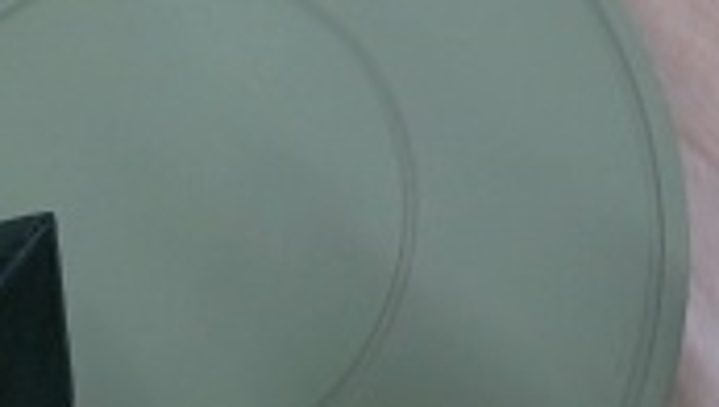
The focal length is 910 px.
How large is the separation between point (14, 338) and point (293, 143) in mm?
69

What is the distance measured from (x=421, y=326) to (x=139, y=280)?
0.044m

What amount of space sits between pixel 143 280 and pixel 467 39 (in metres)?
0.065

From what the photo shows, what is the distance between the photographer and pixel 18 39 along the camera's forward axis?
15.4cm

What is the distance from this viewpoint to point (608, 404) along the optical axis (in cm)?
13.0

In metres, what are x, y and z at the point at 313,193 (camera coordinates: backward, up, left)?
(-0.141, 0.002, 0.007)

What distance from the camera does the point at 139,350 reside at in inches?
5.37

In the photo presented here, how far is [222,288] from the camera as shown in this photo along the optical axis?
138 millimetres

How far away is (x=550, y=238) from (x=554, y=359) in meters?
0.018

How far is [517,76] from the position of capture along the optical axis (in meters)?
0.146

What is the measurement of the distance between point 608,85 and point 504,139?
0.019m

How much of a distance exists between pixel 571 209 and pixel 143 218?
0.067 metres

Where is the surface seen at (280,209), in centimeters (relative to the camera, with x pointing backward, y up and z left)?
(-14.0, -0.1, 1.2)

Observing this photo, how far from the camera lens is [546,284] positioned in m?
0.136

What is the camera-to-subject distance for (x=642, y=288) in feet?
0.445

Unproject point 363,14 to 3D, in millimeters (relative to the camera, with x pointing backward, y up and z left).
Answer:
(-149, 31, -1)

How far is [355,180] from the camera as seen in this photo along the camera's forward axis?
0.141 meters

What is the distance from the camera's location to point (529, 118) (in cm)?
14.3
